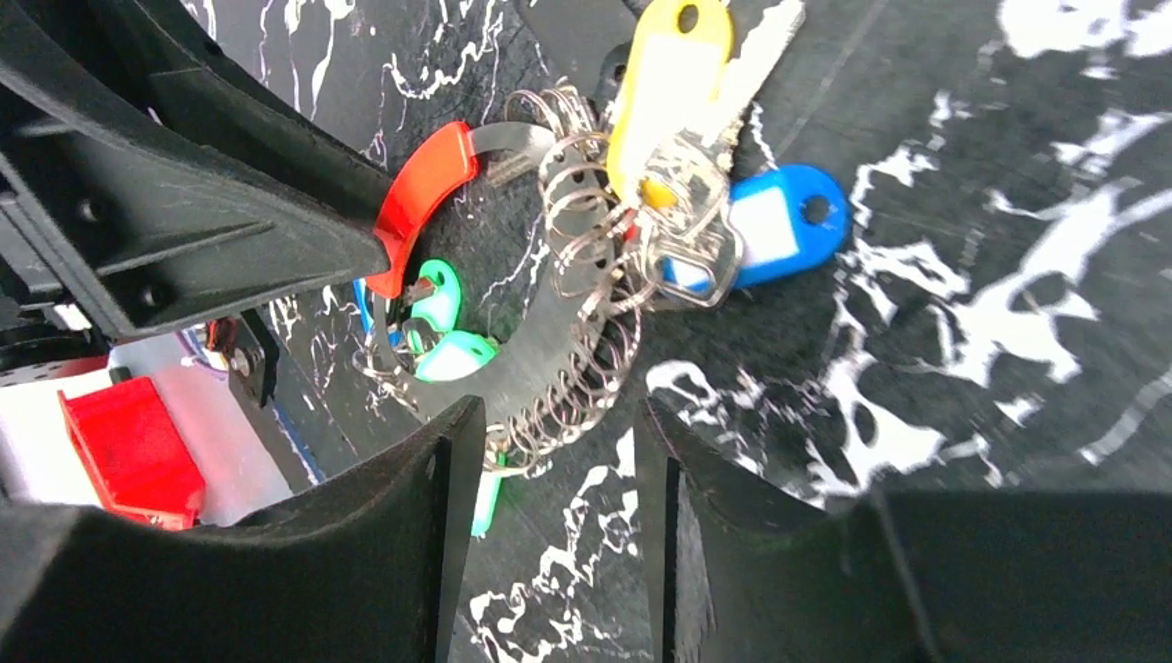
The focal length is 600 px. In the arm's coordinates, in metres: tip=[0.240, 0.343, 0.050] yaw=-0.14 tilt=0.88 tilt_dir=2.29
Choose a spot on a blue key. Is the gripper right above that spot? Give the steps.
Blue key: pixel (787, 213)
Spot straight below the gripper: (635, 370)
Error right in the picture ≈ 0.043 m
Error up in the picture ≈ 0.048 m
Picture right, in the arm's axes = (cos(yaw), sin(yaw)) = (cos(-0.14), sin(-0.14)) = (0.990, -0.140)
Picture up, in the arm's axes = (-sin(yaw), cos(yaw)) = (0.140, 0.990)
Move = error right · picture right + error up · picture up = 0.043 · (0.990, -0.140) + 0.048 · (0.140, 0.990) = (0.049, 0.042) m
Goal = tip + move = (0.240, 0.343) + (0.049, 0.042) = (0.289, 0.385) m
Distance to move = √(0.049² + 0.042²) = 0.065 m
Lined up (within 0.02 m)? 0.065 ≥ 0.02, so no
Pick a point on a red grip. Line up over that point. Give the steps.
Red grip: pixel (441, 166)
Spot straight below the gripper: (635, 370)
Error right in the picture ≈ -0.068 m
Error up in the picture ≈ 0.054 m
Picture right, in the arm's axes = (cos(yaw), sin(yaw)) = (cos(-0.14), sin(-0.14)) = (0.990, -0.140)
Picture up, in the arm's axes = (-sin(yaw), cos(yaw)) = (0.140, 0.990)
Move = error right · picture right + error up · picture up = -0.068 · (0.990, -0.140) + 0.054 · (0.140, 0.990) = (-0.060, 0.063) m
Goal = tip + move = (0.240, 0.343) + (-0.060, 0.063) = (0.180, 0.406) m
Distance to move = √((-0.060)² + 0.063²) = 0.087 m
Lined up before the move (within 0.02 m)? 0.087 ≥ 0.02, so no
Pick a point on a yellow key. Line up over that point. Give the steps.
Yellow key: pixel (682, 47)
Spot straight below the gripper: (635, 370)
Error right in the picture ≈ 0.017 m
Error up in the picture ≈ 0.082 m
Picture right, in the arm's axes = (cos(yaw), sin(yaw)) = (cos(-0.14), sin(-0.14)) = (0.990, -0.140)
Picture up, in the arm's axes = (-sin(yaw), cos(yaw)) = (0.140, 0.990)
Move = error right · picture right + error up · picture up = 0.017 · (0.990, -0.140) + 0.082 · (0.140, 0.990) = (0.028, 0.079) m
Goal = tip + move = (0.240, 0.343) + (0.028, 0.079) = (0.268, 0.422) m
Distance to move = √(0.028² + 0.079²) = 0.084 m
Lined up before the move (within 0.02 m)? 0.084 ≥ 0.02, so no
